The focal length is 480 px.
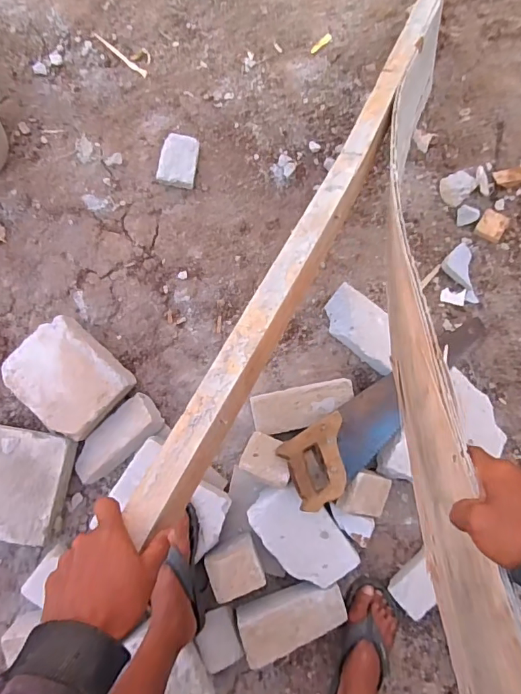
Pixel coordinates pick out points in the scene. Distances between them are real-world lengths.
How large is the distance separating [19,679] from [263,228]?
0.879 meters

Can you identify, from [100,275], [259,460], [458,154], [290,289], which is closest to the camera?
[290,289]

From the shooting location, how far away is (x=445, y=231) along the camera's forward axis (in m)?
1.073

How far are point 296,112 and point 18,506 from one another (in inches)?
39.15

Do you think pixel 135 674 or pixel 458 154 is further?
pixel 458 154

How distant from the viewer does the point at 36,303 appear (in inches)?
38.72

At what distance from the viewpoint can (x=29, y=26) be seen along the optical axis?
1.026 metres

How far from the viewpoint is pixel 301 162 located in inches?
41.74

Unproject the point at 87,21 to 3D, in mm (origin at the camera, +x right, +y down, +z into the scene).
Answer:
(-377, -710, 1039)

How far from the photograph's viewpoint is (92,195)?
3.241 ft

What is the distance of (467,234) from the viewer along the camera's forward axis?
1.066 meters

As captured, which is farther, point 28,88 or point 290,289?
point 28,88

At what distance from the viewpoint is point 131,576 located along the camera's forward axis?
398 millimetres

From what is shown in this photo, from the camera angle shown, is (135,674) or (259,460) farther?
(259,460)

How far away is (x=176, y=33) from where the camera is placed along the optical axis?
106.6 centimetres

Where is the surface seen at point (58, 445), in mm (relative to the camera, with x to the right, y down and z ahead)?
(-381, 185, 898)

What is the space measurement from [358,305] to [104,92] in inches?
28.40

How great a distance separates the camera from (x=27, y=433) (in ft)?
2.927

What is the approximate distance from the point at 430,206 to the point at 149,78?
2.259 feet

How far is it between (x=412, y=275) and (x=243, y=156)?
653 millimetres

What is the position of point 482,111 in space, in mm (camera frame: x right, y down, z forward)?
(508, -540, 1092)

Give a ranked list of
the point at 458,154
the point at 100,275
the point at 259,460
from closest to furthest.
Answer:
the point at 259,460
the point at 100,275
the point at 458,154

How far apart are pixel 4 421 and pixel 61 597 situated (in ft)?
2.263
